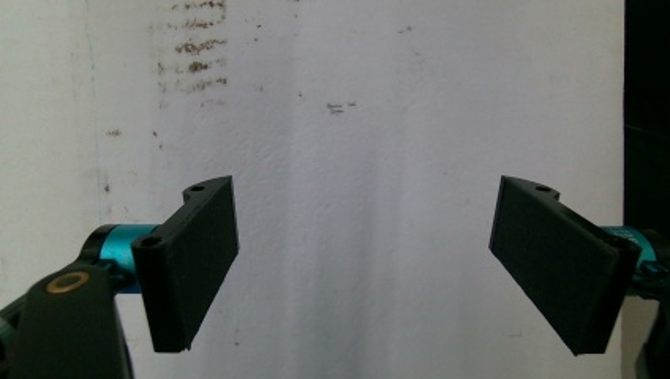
Estimate how far from the lens pixel (226, 18) is.
Answer:
19.2 cm
How far does the camera sit from pixel (346, 52)?
Answer:
19.1 cm
Guess how far pixel (280, 281) is from the lens.
Answer:
19.8 cm
How far away does pixel (455, 78) sit from the point where this was shot?
Answer:
19.1 cm
distance from camera to pixel (463, 171)?
Answer:
19.3 cm
Need depth of pixel (24, 149) from the camera.
Answer:
19.6 cm
How far into the scene is pixel (489, 281), counting from the camera?
Answer:
19.6 cm
